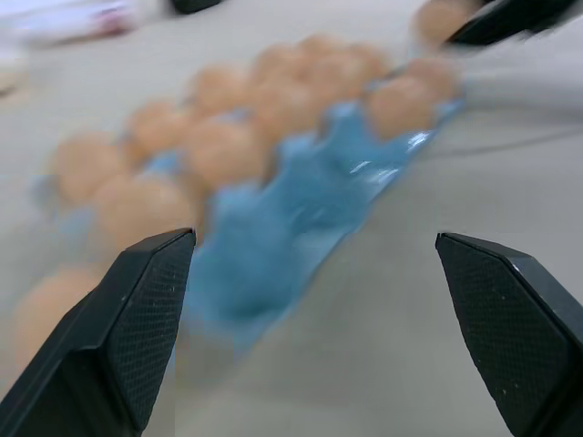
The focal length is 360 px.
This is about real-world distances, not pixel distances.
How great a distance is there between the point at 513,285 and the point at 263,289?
91 mm

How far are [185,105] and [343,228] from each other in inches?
4.43

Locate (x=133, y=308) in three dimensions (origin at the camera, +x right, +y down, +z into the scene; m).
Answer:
(-0.028, 0.016, 0.064)

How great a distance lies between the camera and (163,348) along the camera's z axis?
0.078m

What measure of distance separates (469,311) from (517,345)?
1.8 cm

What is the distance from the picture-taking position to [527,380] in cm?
6.5

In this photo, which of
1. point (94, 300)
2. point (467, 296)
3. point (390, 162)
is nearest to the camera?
point (94, 300)

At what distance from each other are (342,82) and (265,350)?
16.9cm

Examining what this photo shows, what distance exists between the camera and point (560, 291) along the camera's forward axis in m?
0.065

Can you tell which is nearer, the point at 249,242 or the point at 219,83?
the point at 249,242

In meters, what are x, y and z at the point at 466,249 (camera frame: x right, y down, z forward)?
(0.043, 0.007, 0.088)

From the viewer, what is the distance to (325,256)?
159mm

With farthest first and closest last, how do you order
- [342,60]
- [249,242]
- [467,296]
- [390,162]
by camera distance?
1. [342,60]
2. [390,162]
3. [249,242]
4. [467,296]

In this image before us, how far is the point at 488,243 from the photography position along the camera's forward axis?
8.6cm

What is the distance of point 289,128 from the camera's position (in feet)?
0.613

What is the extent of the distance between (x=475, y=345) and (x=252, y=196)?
103 millimetres

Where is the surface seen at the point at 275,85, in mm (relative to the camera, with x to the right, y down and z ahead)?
(-9, -74, 196)

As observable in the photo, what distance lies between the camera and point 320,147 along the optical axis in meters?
0.182

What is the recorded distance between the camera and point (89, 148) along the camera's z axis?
0.160 metres

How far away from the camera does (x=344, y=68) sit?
0.755ft

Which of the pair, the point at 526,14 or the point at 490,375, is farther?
the point at 526,14

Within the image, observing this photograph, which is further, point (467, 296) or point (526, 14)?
point (526, 14)

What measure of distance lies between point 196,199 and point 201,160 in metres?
0.022
